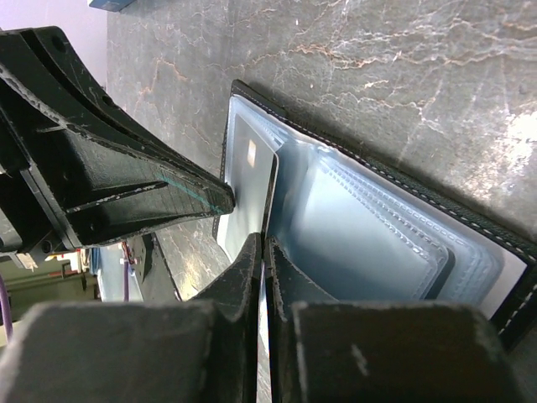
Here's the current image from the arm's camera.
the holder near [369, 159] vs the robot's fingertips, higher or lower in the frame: Higher.
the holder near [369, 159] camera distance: 10.9 cm.
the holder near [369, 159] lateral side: Right.
